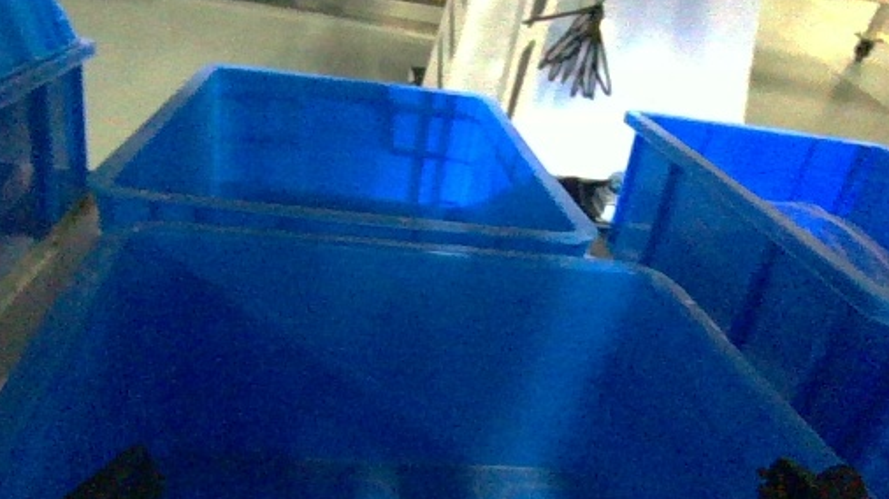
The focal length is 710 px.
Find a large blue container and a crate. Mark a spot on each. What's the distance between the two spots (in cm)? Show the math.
Large blue container: pixel (805, 239), depth ≈ 50.4 cm
Crate: pixel (252, 148), depth ≈ 81.1 cm
Offset in the image plane ≈ 48.1 cm
Depth offset = 81.1 - 50.4 = 30.7 cm
Distance = sqrt(offset in the image plane^2 + depth offset^2) = sqrt(48.1^2 + 30.7^2) = 57.1 cm
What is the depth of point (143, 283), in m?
0.386
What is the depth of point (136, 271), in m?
0.378
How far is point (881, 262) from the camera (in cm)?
66.1
